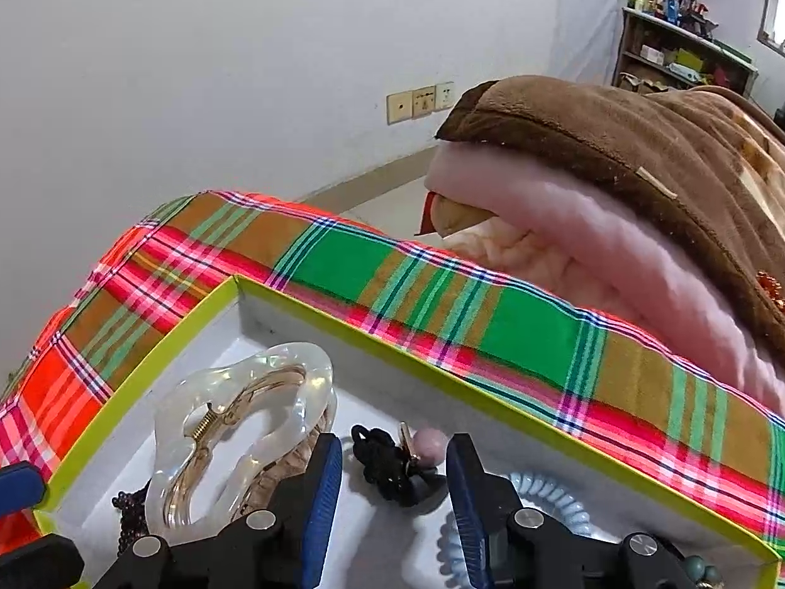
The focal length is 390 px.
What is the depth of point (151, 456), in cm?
15.0
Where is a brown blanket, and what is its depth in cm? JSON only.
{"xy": [678, 155], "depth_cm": 26.9}
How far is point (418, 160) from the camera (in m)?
1.091
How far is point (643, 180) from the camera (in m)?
0.242
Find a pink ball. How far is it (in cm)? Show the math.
Pixel: (430, 442)
Edge pixels: (430, 427), (430, 465)
Size in pixels = 465 - 427 = 38 px
Physical size: about 1.4 cm
Distance from the camera = focal length * physical size / size in pixels = 390 * 1.4 / 38 = 14.4 cm
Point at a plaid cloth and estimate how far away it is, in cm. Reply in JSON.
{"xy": [608, 384], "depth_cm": 15.9}
